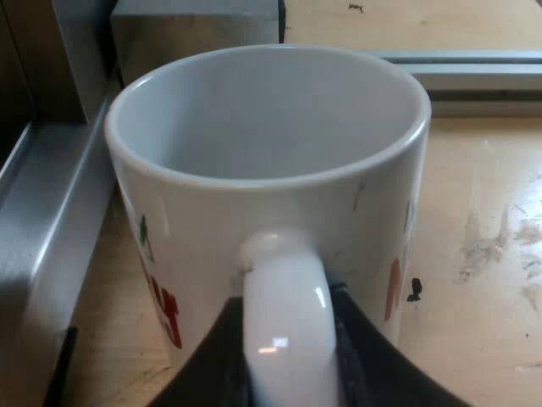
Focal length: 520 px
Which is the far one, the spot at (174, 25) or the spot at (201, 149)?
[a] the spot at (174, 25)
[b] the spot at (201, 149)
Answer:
a
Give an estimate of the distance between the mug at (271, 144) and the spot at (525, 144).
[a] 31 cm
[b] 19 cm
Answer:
b
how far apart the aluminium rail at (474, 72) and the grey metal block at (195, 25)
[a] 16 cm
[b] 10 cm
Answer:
a
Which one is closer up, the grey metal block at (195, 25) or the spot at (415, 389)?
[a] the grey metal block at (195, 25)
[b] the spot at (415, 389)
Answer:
b
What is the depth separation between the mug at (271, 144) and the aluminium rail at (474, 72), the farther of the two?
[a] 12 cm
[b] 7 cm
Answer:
a
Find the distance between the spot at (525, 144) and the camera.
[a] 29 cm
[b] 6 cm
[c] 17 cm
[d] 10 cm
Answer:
a
